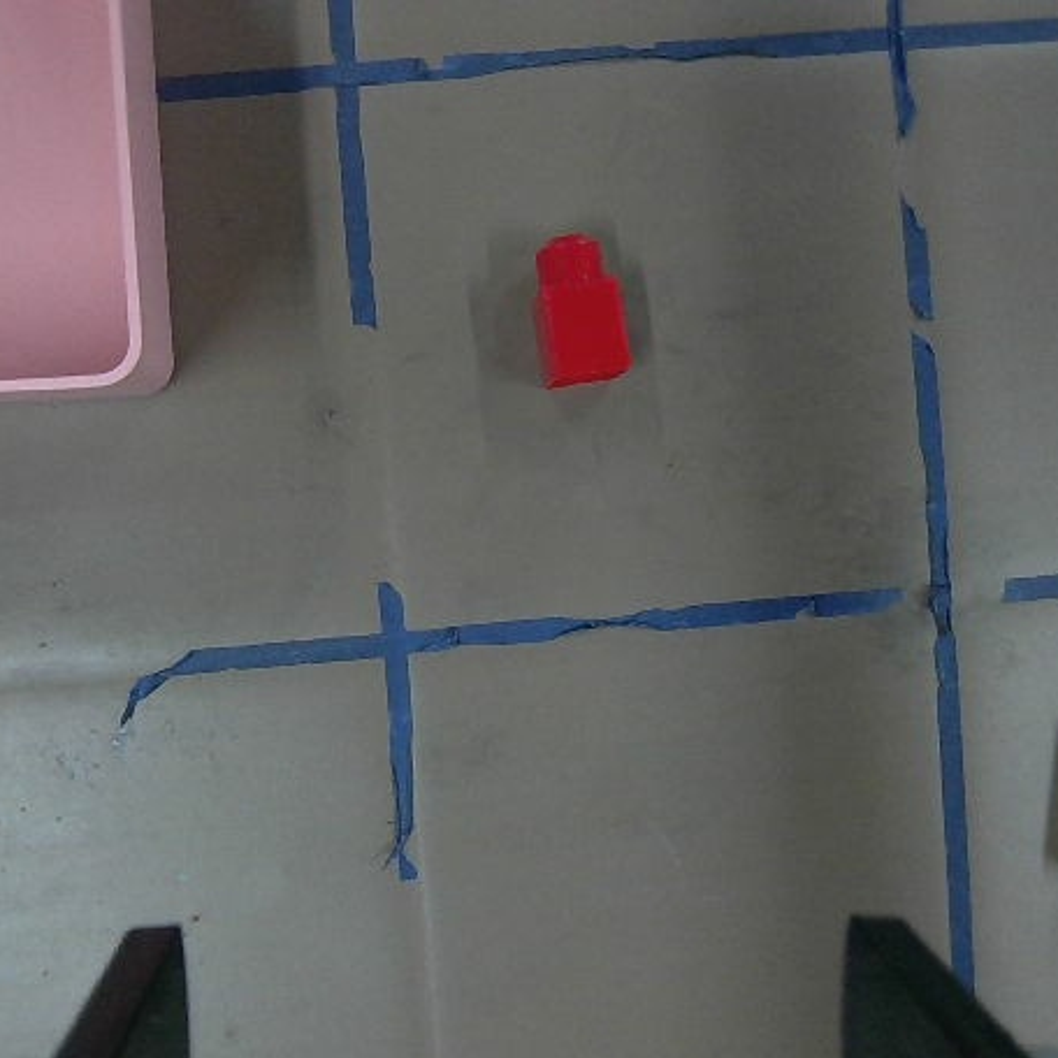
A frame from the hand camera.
[request] How far should the jaws open to grab the red block seen at (x=578, y=316) (centimeters)? Return JSON.
[reply] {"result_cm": 3.5}
[request] Work out how long the red block seen at (x=578, y=316) is. Report lengths in centimeters. Return JSON.
[reply] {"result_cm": 6.1}
[request] Please report the distance between the lens and the red block seen at (x=578, y=316). Report lengths in centimeters. Return JSON.
[reply] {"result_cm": 42.6}
